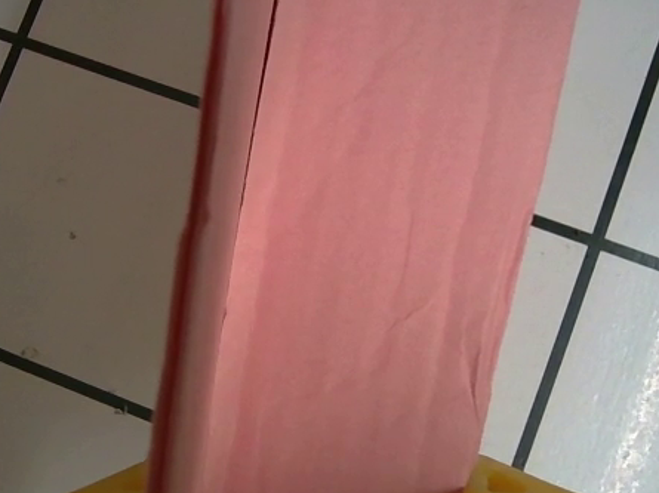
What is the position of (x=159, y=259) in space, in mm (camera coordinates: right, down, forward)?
(-55, 4, 187)

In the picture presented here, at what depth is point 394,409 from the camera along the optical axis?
74 millimetres

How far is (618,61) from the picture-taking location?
0.630 ft

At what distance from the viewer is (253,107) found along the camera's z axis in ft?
0.240

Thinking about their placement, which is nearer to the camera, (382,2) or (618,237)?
(382,2)

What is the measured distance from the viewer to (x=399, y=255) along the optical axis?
2.99 inches

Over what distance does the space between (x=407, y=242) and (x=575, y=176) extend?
0.131 metres

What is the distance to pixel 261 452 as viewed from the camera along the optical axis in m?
0.071

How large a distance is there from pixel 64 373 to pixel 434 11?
0.161 meters

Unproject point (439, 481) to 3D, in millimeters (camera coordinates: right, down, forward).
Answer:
(14, 30, 75)

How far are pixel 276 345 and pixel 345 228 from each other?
0.056 ft

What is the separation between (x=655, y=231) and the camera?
18.5cm

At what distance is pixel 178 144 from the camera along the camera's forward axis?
0.628 feet

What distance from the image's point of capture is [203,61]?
0.639 feet

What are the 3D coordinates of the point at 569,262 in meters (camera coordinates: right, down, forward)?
(0.074, 0.005, 0.184)

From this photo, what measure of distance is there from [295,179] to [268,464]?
3.5 cm

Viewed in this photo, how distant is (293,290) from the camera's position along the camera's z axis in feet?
0.240

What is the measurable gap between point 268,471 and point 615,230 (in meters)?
0.153

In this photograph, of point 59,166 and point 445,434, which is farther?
point 59,166

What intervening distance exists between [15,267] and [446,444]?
16.4 centimetres

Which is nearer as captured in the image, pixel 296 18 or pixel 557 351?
pixel 296 18
